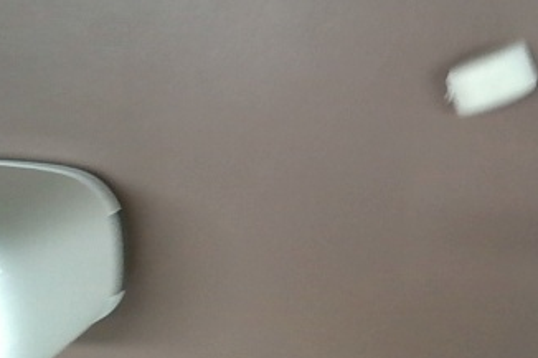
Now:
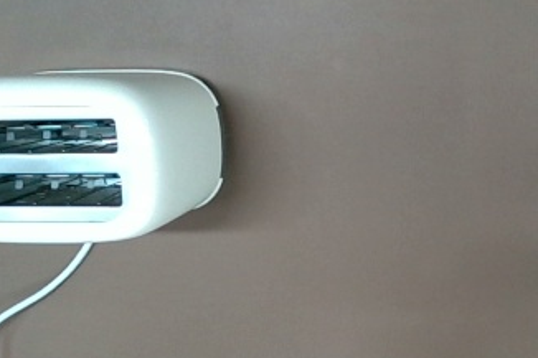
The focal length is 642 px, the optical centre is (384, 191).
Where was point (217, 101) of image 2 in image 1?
[114, 206]
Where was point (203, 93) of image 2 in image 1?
[94, 203]
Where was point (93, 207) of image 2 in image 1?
out of view
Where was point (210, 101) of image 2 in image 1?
[101, 212]
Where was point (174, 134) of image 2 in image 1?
[40, 277]
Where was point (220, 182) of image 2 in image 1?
[116, 299]
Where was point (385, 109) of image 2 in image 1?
[314, 227]
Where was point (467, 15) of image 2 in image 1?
[417, 129]
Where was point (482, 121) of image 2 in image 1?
[426, 249]
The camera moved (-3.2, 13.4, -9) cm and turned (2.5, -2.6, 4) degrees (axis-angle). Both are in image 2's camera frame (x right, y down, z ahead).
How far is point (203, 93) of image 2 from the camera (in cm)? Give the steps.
Same point in image 1: (94, 203)
Lens distortion: small
Without the rotation = (94, 203) rotated by (-2.5, 2.6, -4) degrees = (130, 249)
Disparity in y = 249 - 93 = 156 px
Pixels from centre = 249 - 191 = 58 px
Depth = (focal length * move down - pixels from centre * move ahead) / disparity = (642 * 13.4 - 58 * (-9)) / 156 = (8602.8 - (-522)) / 156 = 9124.8 / 156 = 58.5 cm
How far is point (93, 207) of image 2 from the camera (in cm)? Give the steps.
Same point in image 1: out of view, so can't triangulate
Depth ≈ 50.0 cm
